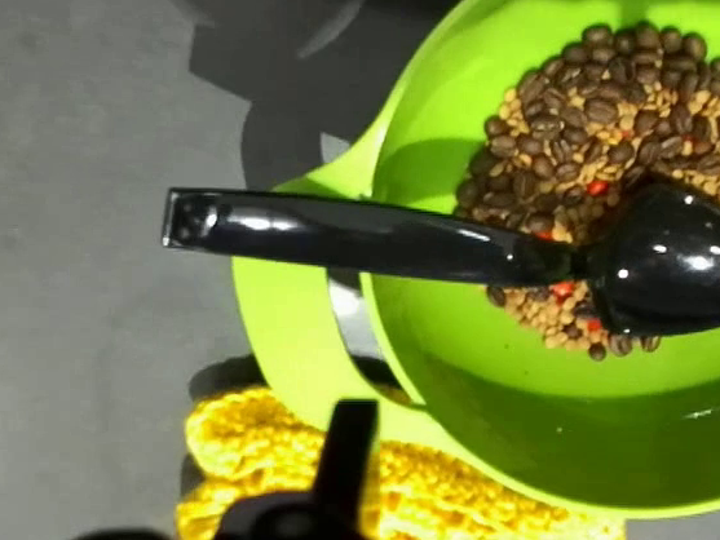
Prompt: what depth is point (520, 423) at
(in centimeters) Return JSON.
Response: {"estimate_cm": 35.3}

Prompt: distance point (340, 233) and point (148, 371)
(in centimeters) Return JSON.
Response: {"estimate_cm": 15.9}

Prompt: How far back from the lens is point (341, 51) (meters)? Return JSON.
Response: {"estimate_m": 0.363}

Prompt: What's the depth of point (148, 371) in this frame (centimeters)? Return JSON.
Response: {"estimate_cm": 40.2}

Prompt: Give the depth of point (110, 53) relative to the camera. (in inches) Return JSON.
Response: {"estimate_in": 14.5}

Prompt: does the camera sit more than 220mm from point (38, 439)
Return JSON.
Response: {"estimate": true}

